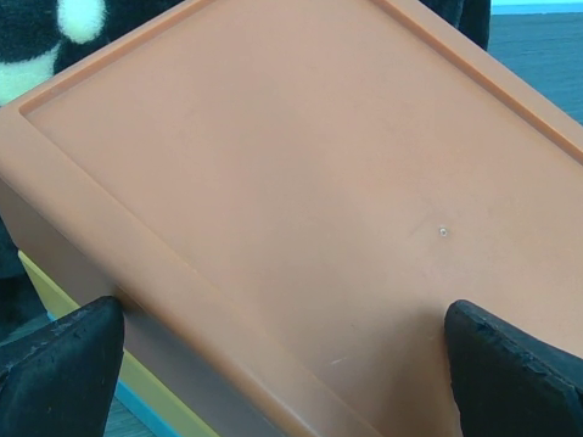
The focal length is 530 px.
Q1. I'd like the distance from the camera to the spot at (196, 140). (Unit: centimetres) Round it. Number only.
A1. 16

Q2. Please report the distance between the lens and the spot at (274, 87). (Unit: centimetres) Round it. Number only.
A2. 17

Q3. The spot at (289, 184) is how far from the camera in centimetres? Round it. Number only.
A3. 16

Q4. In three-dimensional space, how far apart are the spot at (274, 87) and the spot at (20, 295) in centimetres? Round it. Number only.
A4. 23

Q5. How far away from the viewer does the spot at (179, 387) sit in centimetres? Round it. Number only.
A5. 17

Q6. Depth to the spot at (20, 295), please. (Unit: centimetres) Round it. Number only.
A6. 31

